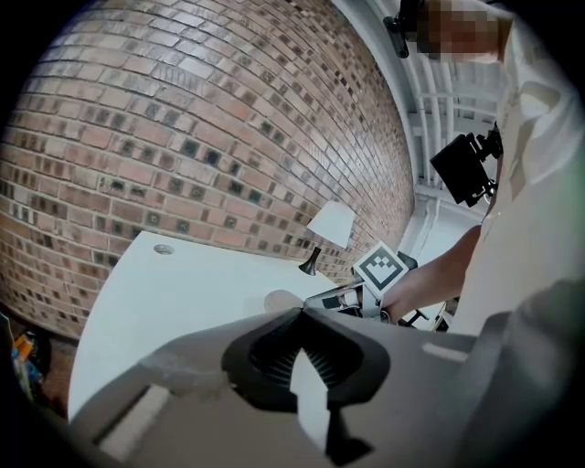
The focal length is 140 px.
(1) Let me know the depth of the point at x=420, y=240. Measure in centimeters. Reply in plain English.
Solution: From the viewpoint of this photo, the point at x=420, y=240 is 203.0 cm away.
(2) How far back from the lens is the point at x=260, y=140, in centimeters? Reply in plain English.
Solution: In camera coordinates, the point at x=260, y=140 has a depth of 42.4 cm.
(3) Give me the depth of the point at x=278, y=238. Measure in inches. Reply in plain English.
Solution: The range from the camera to the point at x=278, y=238 is 25.1 in.
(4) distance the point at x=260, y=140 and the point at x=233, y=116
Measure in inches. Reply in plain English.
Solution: A straight line from the point at x=260, y=140 to the point at x=233, y=116 would be 4.8 in long.
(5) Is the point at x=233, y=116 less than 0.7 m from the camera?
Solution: yep
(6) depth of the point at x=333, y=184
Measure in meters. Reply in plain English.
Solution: The point at x=333, y=184 has a depth from the camera of 0.713 m.
